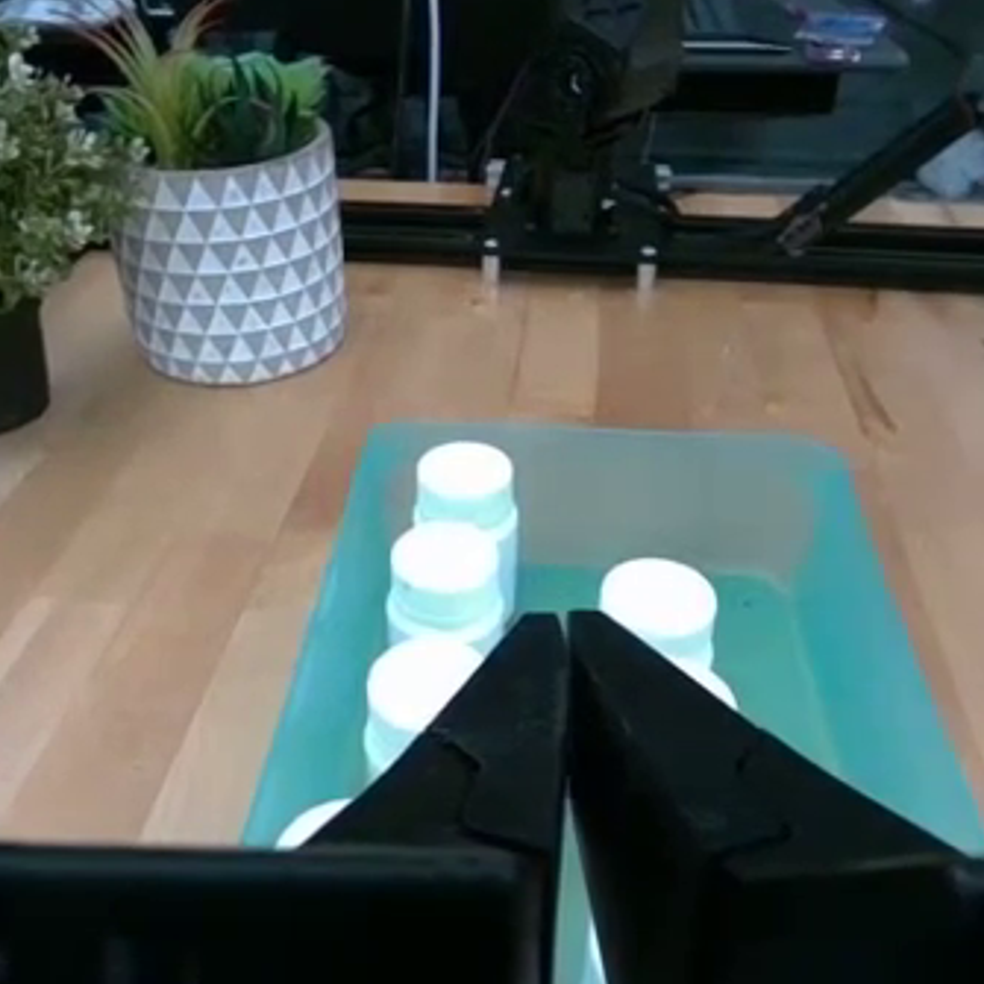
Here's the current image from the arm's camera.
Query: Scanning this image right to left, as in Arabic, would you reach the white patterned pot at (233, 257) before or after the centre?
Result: after
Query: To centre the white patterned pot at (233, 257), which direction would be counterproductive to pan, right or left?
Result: right
